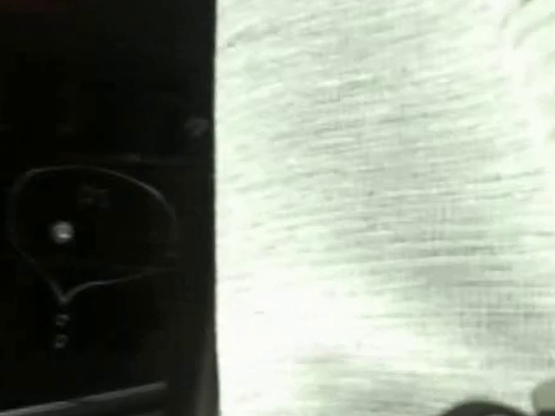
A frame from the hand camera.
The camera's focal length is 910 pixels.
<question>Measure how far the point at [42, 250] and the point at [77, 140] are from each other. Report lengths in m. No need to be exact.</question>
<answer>0.17 m</answer>
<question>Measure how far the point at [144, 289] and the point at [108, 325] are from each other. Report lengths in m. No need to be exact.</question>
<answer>0.08 m</answer>
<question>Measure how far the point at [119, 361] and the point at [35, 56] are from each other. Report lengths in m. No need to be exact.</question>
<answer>0.50 m</answer>
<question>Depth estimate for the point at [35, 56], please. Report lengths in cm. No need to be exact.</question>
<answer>152 cm</answer>
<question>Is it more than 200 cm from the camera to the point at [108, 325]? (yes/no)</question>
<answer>no</answer>
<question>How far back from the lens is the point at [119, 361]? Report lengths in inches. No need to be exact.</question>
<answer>55 in</answer>
